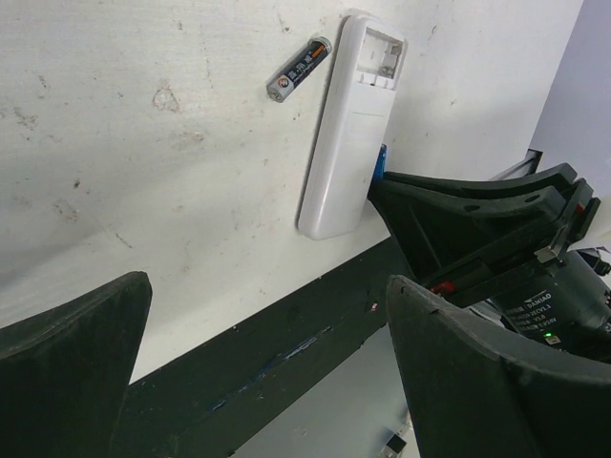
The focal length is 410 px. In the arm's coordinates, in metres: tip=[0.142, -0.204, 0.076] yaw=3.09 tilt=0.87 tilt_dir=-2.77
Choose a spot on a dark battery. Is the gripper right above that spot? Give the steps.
Dark battery: pixel (315, 52)
Going straight down, the gripper lands at: (160, 214)
Offset right in the image: about 0.094 m
Offset up in the image: about 0.060 m
Image right, in the arm's axes = (cos(yaw), sin(yaw)) = (cos(3.09), sin(3.09)) = (-0.999, 0.052)
Image up, in the arm's axes = (-sin(yaw), cos(yaw)) = (-0.052, -0.999)
Move = offset right * image right + offset up * image up = 0.094 * (-0.999, 0.052) + 0.060 * (-0.052, -0.999) = (-0.097, -0.055) m
New position = tip + move = (0.142, -0.204) + (-0.097, -0.055) = (0.045, -0.259) m
Distance to move = sqrt((-0.097)^2 + (-0.055)^2) = 0.112 m
Lined up (within 0.02 m)? 0.112 >= 0.02, so no
